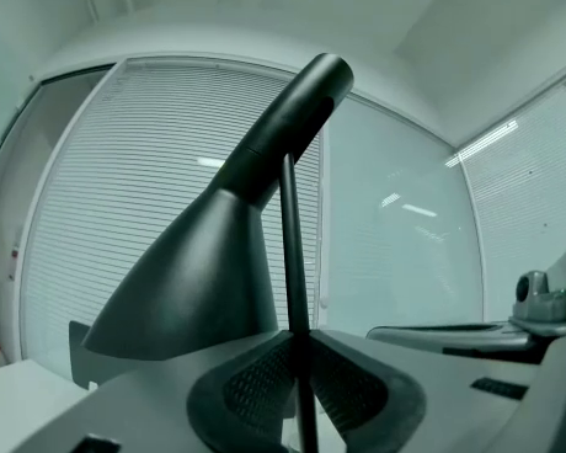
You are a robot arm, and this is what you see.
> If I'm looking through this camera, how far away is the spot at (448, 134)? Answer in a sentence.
I'd say 114.7 cm.
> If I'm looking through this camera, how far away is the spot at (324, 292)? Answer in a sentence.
I'd say 60.0 cm.
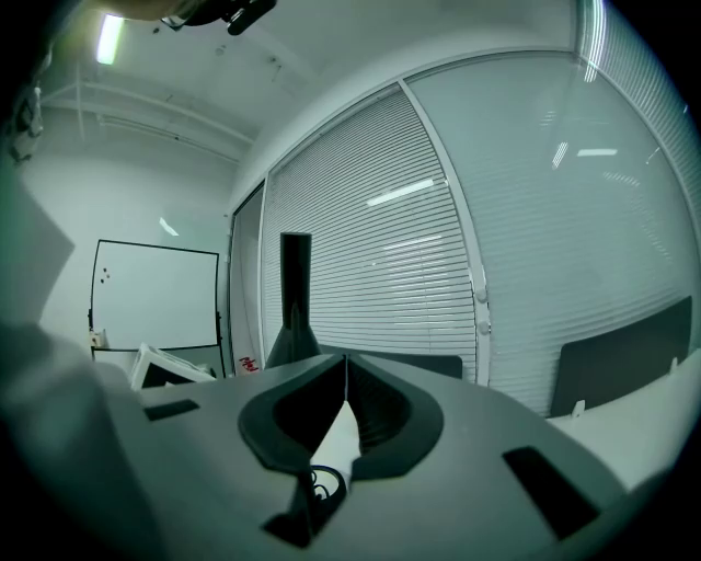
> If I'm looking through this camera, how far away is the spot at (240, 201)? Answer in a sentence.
I'd say 149.3 cm.
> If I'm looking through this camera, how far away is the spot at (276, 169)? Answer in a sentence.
I'd say 114.7 cm.
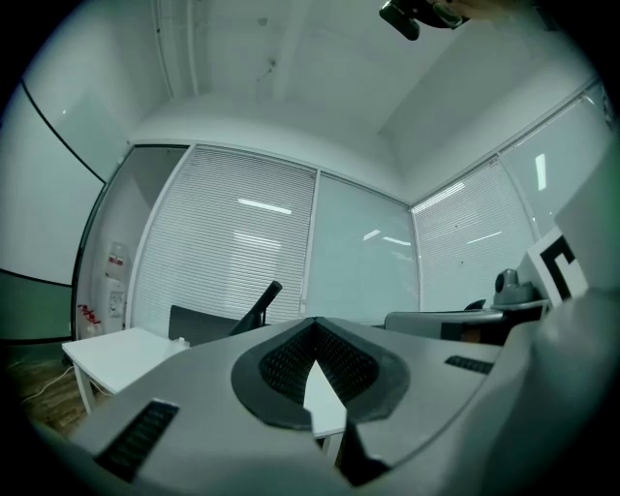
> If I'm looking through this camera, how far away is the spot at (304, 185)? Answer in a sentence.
I'd say 121.4 cm.
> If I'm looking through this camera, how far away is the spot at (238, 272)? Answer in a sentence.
I'd say 88.2 cm.
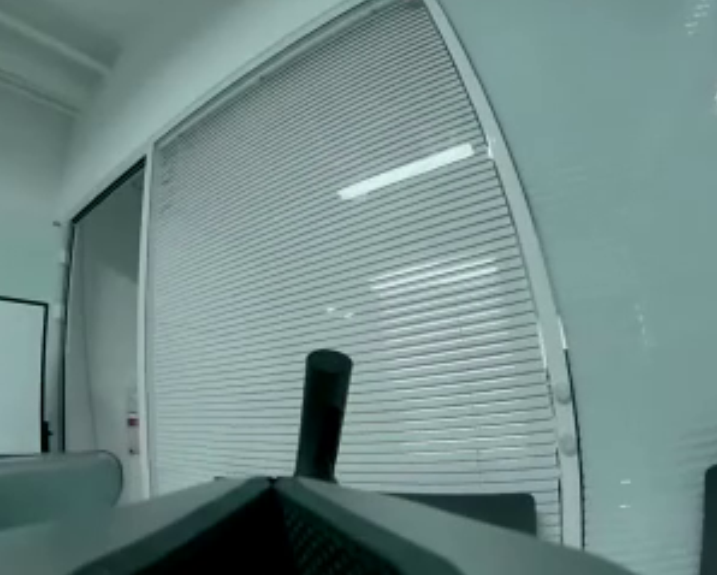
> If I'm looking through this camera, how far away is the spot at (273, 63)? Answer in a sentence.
I'd say 111.9 cm.
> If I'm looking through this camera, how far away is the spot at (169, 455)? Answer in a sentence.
I'd say 98.4 cm.
